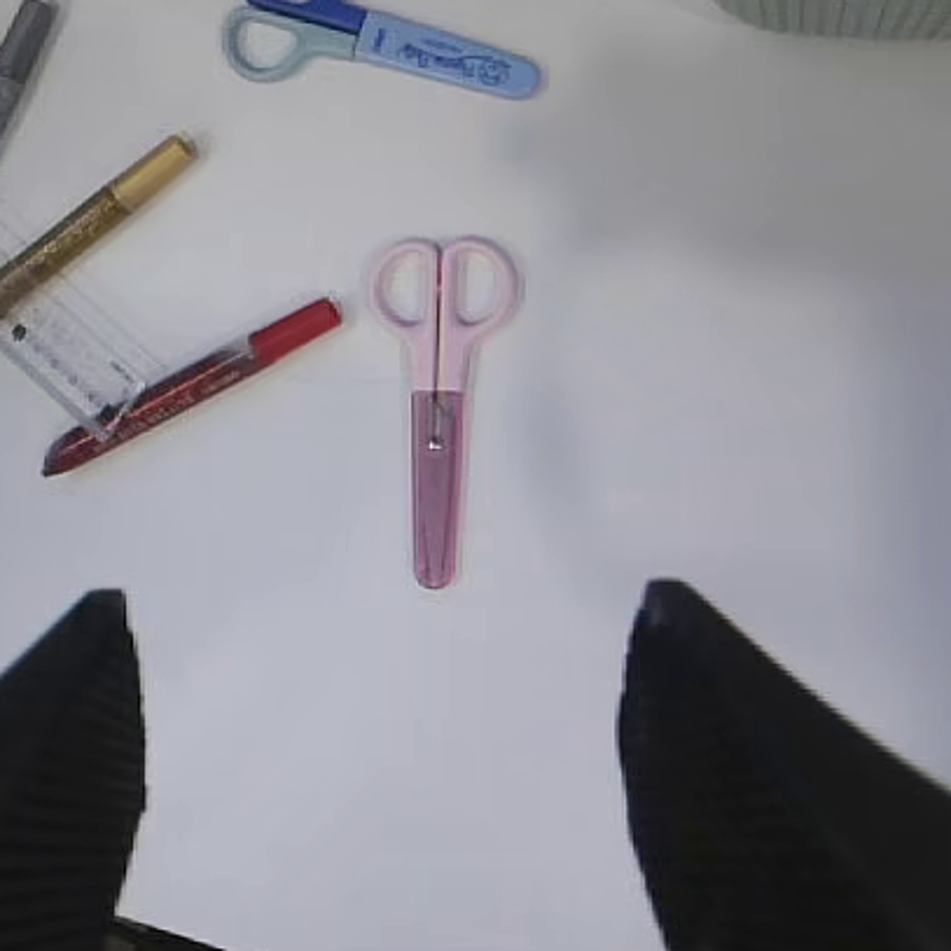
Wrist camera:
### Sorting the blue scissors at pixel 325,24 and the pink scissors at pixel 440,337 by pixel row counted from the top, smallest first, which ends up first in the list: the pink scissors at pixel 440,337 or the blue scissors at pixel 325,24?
the blue scissors

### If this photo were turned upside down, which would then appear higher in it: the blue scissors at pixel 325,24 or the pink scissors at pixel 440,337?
the pink scissors

